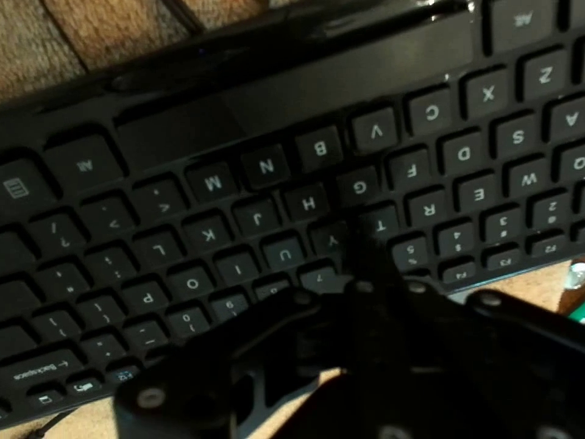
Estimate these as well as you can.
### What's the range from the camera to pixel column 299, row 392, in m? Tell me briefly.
Around 0.120 meters.

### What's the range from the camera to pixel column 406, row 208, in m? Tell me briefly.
Around 0.171 meters.

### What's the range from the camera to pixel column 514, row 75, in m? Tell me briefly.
Around 0.149 meters.

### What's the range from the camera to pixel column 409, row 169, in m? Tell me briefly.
Around 0.160 meters.

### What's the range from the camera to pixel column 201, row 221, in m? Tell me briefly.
Around 0.159 meters.

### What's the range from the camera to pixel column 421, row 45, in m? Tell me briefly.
Around 0.137 meters.

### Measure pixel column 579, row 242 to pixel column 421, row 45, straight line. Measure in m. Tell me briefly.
roughly 0.116 meters

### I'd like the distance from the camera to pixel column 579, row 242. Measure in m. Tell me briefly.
It's 0.192 meters away.

